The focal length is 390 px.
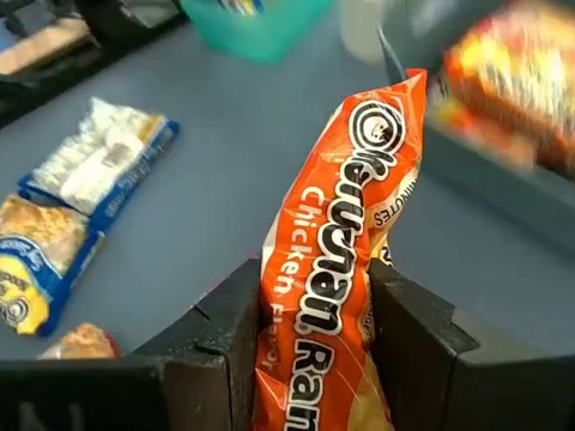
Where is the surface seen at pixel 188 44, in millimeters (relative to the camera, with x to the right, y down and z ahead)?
(-126, -217, 494)

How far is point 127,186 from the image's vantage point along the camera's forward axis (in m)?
0.366

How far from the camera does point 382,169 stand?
96 mm

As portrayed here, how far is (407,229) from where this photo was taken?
300mm

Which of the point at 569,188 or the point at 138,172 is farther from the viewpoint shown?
the point at 138,172

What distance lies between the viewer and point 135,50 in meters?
0.511

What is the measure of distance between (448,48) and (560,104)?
0.108 m

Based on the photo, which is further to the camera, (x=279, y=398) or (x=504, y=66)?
(x=504, y=66)

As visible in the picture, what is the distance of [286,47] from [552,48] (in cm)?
26.3

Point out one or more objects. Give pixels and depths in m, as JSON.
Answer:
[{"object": "orange Maruchan chicken packet", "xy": [352, 180], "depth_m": 0.094}]

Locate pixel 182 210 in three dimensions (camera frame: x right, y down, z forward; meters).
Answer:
(-0.095, -0.005, 0.354)

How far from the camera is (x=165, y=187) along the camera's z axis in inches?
14.69

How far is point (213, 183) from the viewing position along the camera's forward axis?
36.3 cm

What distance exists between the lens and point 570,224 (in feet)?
0.749

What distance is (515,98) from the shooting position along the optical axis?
0.856 feet

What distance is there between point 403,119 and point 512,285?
0.708ft

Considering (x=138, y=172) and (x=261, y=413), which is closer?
(x=261, y=413)

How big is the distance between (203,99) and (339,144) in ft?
1.197
